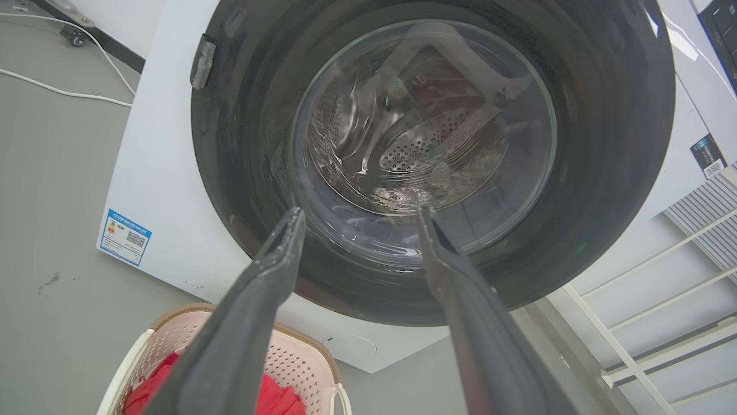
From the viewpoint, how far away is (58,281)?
0.442 metres

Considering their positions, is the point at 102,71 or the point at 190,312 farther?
the point at 102,71

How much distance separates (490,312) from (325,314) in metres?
0.530

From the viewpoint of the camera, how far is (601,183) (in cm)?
30.8

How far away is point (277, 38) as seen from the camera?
266mm

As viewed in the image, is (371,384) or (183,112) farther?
(371,384)

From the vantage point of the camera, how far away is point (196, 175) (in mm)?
385

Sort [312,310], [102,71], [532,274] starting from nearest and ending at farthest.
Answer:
[532,274], [312,310], [102,71]

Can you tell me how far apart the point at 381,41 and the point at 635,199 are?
0.328 m

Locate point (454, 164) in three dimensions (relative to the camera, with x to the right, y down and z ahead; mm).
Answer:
(123, -49, 401)

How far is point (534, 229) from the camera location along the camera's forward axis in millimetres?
358

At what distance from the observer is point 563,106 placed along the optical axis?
0.923 feet

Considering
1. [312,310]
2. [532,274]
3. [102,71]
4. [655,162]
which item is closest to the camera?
[655,162]

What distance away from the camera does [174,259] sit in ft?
1.597

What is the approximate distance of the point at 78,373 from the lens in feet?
1.251

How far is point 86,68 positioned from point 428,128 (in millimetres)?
1024

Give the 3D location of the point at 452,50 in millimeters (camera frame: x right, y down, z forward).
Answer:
(89, -156, 293)

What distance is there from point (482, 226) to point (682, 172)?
0.275 metres

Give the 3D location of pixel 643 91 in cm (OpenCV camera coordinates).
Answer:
(25.8, -10.0, 25.1)

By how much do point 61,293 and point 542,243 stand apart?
0.741m

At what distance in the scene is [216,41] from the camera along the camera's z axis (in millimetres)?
265

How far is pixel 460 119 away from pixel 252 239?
32.8 cm

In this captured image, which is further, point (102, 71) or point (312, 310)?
point (102, 71)
